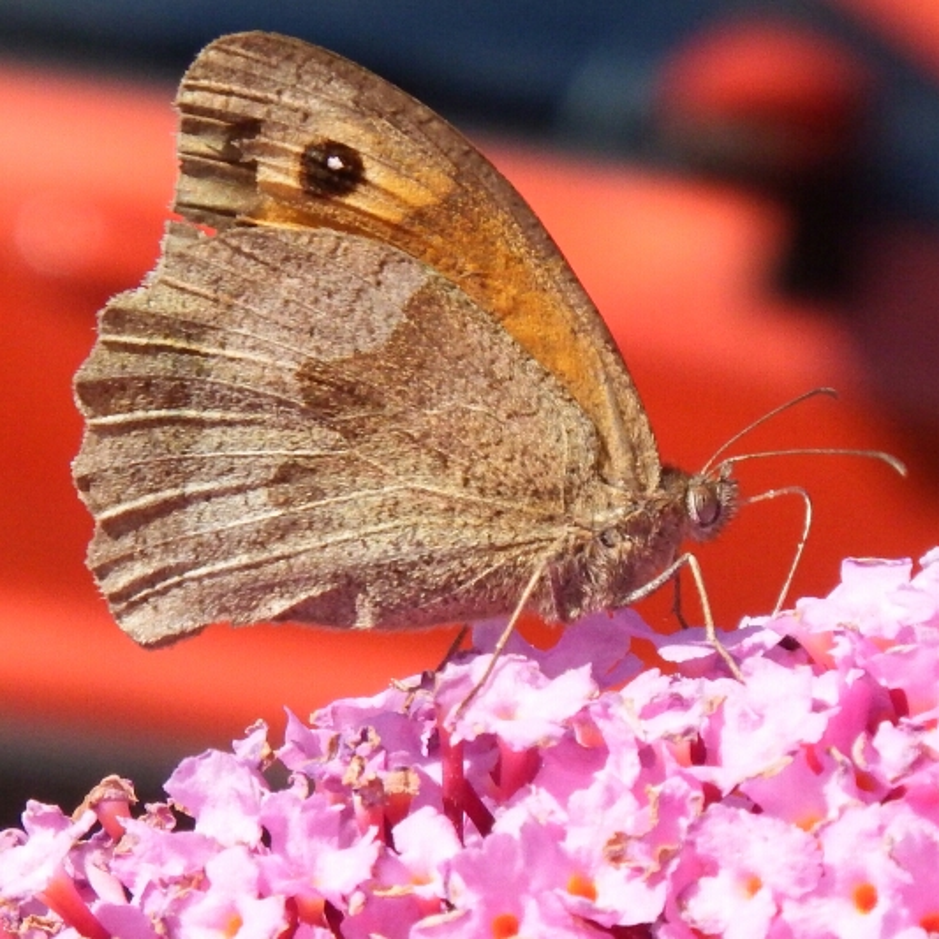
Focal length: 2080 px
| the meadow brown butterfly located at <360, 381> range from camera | 8.0 centimeters |
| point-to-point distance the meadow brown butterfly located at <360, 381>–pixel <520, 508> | 0.8 centimeters |
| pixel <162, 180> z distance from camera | 11.8 centimeters |
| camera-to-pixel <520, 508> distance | 7.9 centimeters |
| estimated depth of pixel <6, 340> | 11.5 centimeters |
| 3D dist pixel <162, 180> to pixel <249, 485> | 4.3 centimeters |
